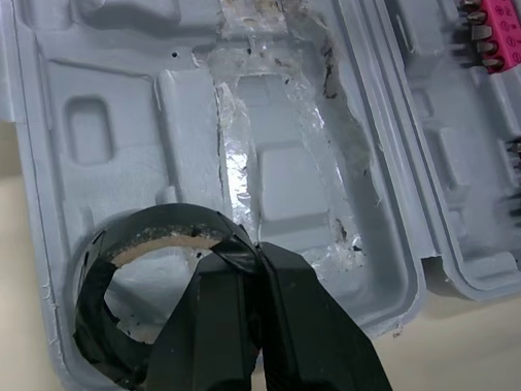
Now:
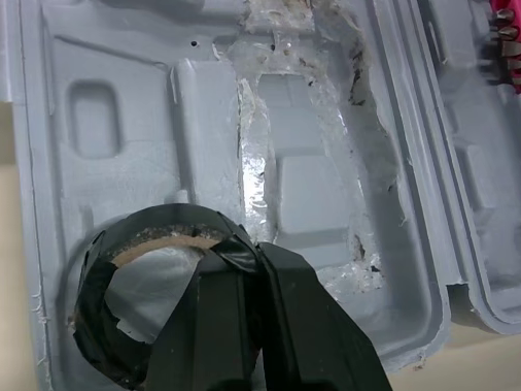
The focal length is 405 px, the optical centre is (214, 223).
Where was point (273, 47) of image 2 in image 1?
[249, 51]
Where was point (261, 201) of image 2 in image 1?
[244, 193]
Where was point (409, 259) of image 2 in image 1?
[386, 237]
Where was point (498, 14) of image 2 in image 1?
[466, 1]
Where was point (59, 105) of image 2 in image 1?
[56, 120]
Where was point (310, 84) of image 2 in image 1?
[286, 82]
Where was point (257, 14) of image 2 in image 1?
[232, 22]
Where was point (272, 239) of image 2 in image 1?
[257, 228]
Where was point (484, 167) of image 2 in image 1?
[458, 147]
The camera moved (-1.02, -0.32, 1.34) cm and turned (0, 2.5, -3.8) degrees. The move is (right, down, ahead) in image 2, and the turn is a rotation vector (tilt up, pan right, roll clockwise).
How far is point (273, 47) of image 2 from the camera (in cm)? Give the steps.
Same point in image 1: (249, 51)
Lens distortion: small
Without the rotation = (249, 51) rotated by (0, -2.5, 3.8) degrees = (243, 54)
Shift in x = 243 − 273 = -30 px
Pixels from centre = 243 − 214 = 29 px
Depth = (focal length × move right − pixels from centre × move ahead) / shift = (405 × (-1.02) − 29 × 1.34) / (-30) = (-413.1 − 38.86) / (-30) = -451.96 / (-30) = 15.1 cm
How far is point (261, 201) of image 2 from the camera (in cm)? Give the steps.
Same point in image 1: (244, 193)
Lens distortion: small
Without the rotation = (244, 193) rotated by (0, -2.5, 3.8) degrees = (228, 195)
Shift in x = 228 − 261 = -33 px
Pixels from centre = 228 − 214 = 14 px
Depth = (focal length × move right − pixels from centre × move ahead) / shift = (405 × (-1.02) − 14 × 1.34) / (-33) = (-413.1 − 18.76) / (-33) = -431.86 / (-33) = 13.1 cm
